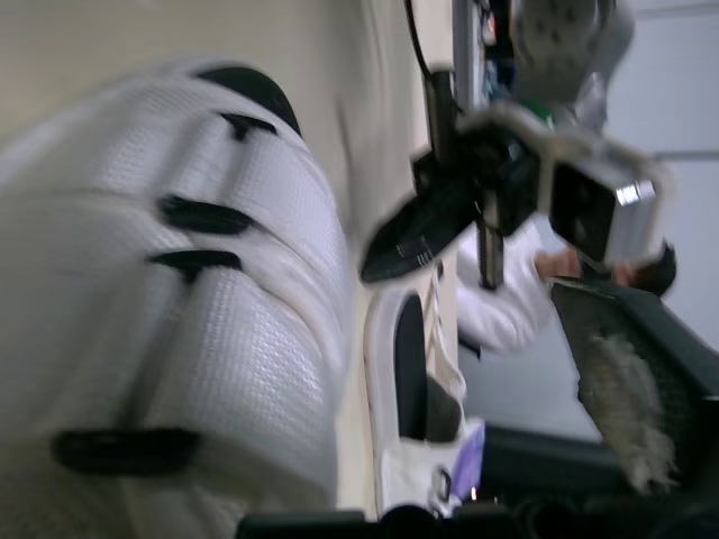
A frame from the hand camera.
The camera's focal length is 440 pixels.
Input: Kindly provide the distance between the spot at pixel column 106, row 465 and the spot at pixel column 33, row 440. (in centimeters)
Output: Approximately 1.4 centimeters.
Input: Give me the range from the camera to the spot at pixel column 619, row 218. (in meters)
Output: Approximately 0.174 meters.
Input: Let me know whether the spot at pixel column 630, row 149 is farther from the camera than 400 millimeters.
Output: no
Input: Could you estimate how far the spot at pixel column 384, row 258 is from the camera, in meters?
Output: Roughly 0.201 meters from the viewpoint.
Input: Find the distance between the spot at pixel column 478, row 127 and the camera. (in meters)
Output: Close to 0.218 meters.
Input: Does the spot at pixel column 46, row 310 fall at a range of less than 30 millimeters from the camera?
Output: no
